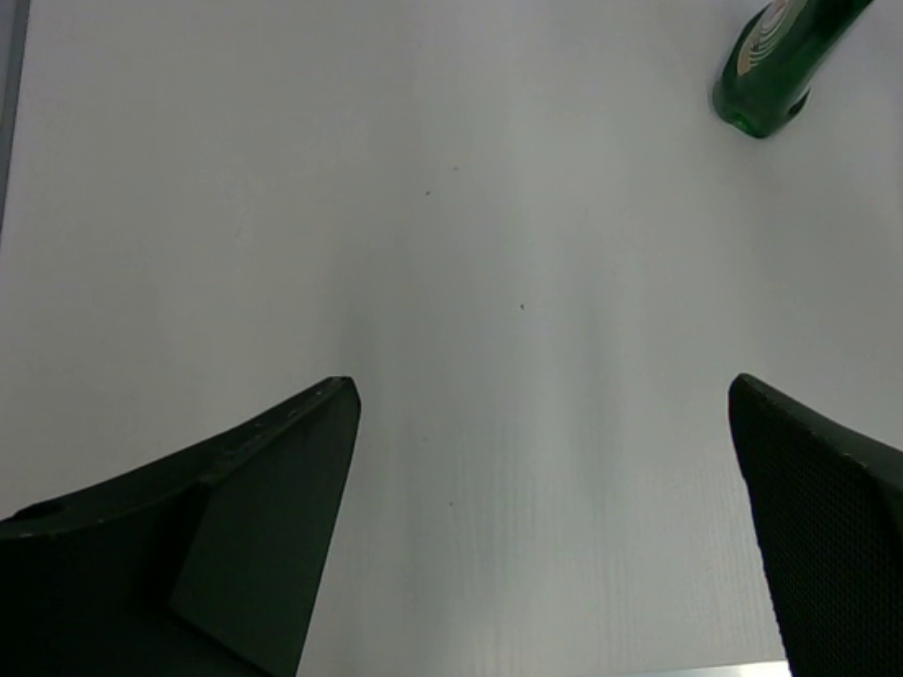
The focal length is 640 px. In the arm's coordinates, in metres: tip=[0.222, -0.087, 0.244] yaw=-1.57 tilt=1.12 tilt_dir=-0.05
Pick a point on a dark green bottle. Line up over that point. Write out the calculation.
Dark green bottle: at (782, 46)
Where the gripper would land: (504, 441)
Offset right in the picture: about 0.143 m
Offset up in the picture: about 0.203 m
Picture right, in the arm's axes = (cos(yaw), sin(yaw)) = (cos(-1.57), sin(-1.57)) = (0.001, -1.000)
Picture up, in the arm's axes = (-sin(yaw), cos(yaw)) = (1.000, 0.001)
Move = offset right * picture right + offset up * picture up = 0.143 * (0.001, -1.000) + 0.203 * (1.000, 0.001) = (0.203, -0.143) m
Target = tip + move = (0.222, -0.087) + (0.203, -0.143) = (0.425, -0.230) m
Length of the move = sqrt(0.203^2 + (-0.143)^2) = 0.248 m
Lined up already (within 0.02 m)? 0.248 >= 0.02, so no
